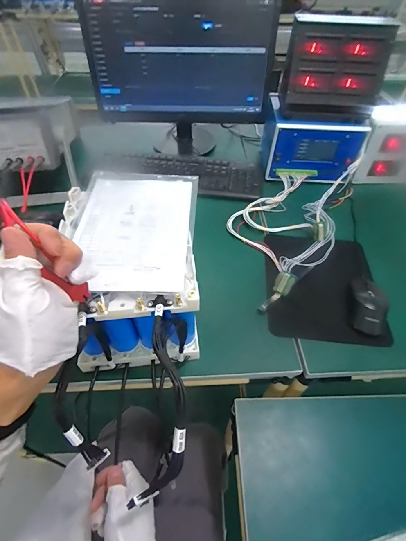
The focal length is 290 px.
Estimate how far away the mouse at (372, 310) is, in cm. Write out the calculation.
Edges: (369, 279), (370, 335)
Real size ≈ 9.7 cm
Size in pixels = √((370 − 369)² + (335 − 279)²) = 56 px
Distance from the camera = focal length × real size ÷ size in pixels = 290 × 9.7 ÷ 56 = 50.2 cm
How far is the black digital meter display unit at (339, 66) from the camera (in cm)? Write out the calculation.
Edges: (284, 64), (388, 64)
Real size ≈ 21.3 cm
Size in pixels = 388 − 284 = 104 px
Distance from the camera = focal length × real size ÷ size in pixels = 290 × 21.3 ÷ 104 = 59.4 cm
